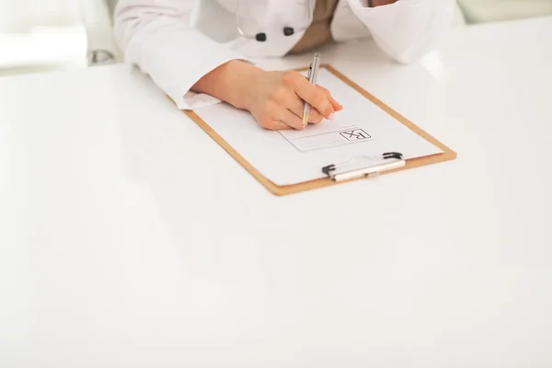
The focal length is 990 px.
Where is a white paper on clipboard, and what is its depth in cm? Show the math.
Location: (313, 155)
Edge pixels: (199, 116), (440, 149)
Size in pixels = sqrt((440 - 199)^2 + (149 - 116)^2) = 243 px
Physical size ≈ 29.9 cm
Distance = focal length * physical size / size in pixels = 990 * 29.9 / 243 = 121.8 cm
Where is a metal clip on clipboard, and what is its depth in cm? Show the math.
Location: (364, 166)
Edge pixels: (324, 173), (403, 159)
Size in pixels = sqrt((403 - 324)^2 + (173 - 159)^2) = 80 px
Physical size ≈ 9.3 cm
Distance = focal length * physical size / size in pixels = 990 * 9.3 / 80 = 115.1 cm
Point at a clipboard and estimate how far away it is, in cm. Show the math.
Location: (339, 167)
Edge pixels: (200, 127), (455, 153)
Size in pixels = sqrt((455 - 200)^2 + (153 - 127)^2) = 256 px
Physical size ≈ 29.8 cm
Distance = focal length * physical size / size in pixels = 990 * 29.8 / 256 = 115.2 cm
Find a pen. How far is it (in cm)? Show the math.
Location: (314, 81)
Edge pixels: (304, 127), (316, 52)
Size in pixels = sqrt((316 - 304)^2 + (127 - 52)^2) = 76 px
Physical size ≈ 9.6 cm
Distance = focal length * physical size / size in pixels = 990 * 9.6 / 76 = 125.1 cm
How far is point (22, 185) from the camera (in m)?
1.129
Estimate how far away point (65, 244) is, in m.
1.039
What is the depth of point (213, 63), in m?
1.319
